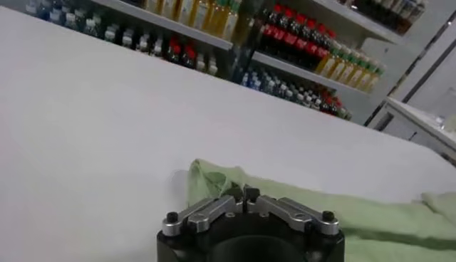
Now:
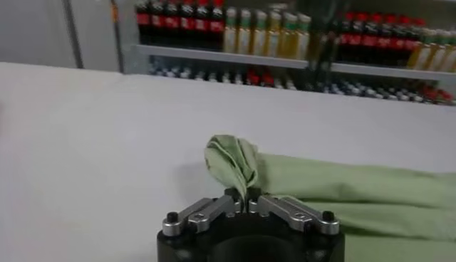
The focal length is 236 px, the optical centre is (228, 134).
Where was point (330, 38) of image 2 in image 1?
[256, 24]
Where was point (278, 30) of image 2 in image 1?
[208, 2]
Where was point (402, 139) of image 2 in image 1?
[286, 142]
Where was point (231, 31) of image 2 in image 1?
out of view
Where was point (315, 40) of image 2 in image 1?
[242, 22]
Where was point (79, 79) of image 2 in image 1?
out of view
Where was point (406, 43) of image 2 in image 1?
[318, 50]
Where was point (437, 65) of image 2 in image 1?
[337, 76]
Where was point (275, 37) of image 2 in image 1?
[203, 8]
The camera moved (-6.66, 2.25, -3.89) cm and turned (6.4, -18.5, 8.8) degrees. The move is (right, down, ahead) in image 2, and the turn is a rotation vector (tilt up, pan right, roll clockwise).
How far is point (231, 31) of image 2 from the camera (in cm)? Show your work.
Same point in image 1: out of view, so can't triangulate
Depth ≈ 114.6 cm
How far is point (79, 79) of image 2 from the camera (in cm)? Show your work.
Same point in image 1: out of view, so can't triangulate
Depth ≈ 48.2 cm
